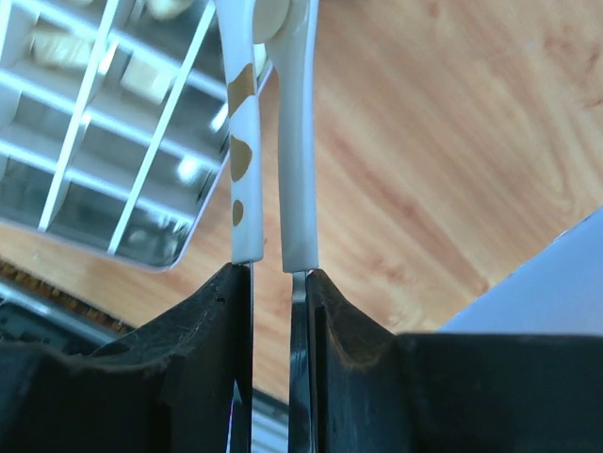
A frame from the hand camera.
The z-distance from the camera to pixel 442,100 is 31.8 cm.
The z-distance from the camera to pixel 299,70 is 13.9 cm.
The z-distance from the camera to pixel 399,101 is 31.3 cm.
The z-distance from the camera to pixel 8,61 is 22.0 cm.
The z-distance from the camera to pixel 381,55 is 29.3 cm.
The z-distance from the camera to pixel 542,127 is 34.3 cm.
